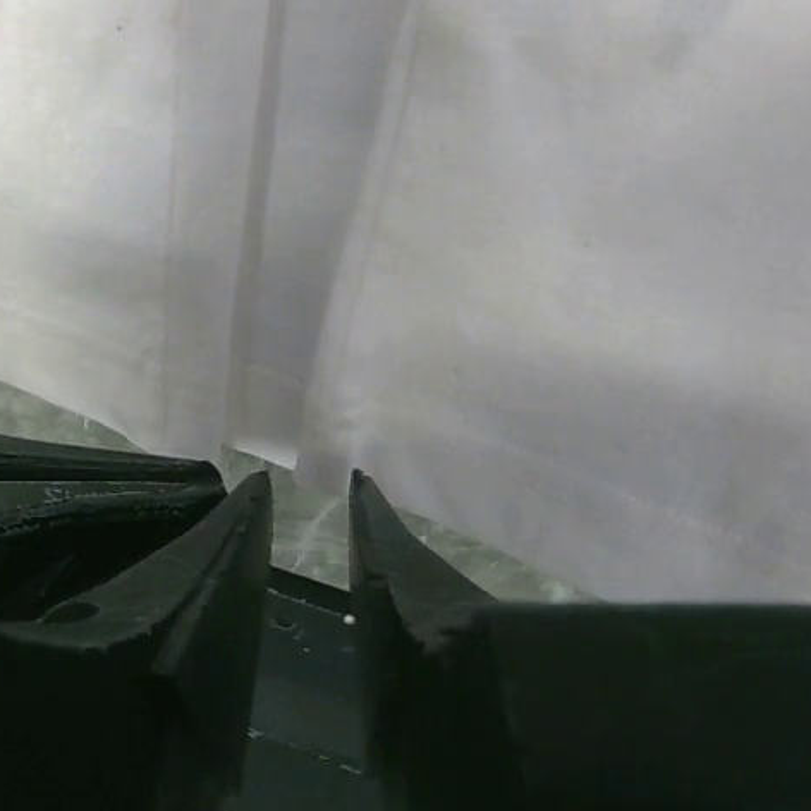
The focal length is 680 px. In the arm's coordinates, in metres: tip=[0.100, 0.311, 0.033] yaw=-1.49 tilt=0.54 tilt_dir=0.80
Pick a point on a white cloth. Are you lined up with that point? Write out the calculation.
White cloth: pixel (588, 301)
Where the gripper would land: (343, 449)
Gap right in the image ≈ 0.051 m
Gap up in the image ≈ 0.043 m
Image right, in the arm's axes = (cos(yaw), sin(yaw)) = (cos(-1.49), sin(-1.49)) = (0.081, -0.997)
Image up, in the arm's axes = (-sin(yaw), cos(yaw)) = (0.997, 0.081)
Move = gap right × image right + gap up × image up = 0.051 × (0.081, -0.997) + 0.043 × (0.997, 0.081) = (0.047, -0.047) m
Goal = tip + move = (0.100, 0.311) + (0.047, -0.047) = (0.147, 0.264) m
Length of the move = √(0.047² + (-0.047)²) = 0.066 m
Lined up (within 0.02 m)? 0.066 ≥ 0.02, so no
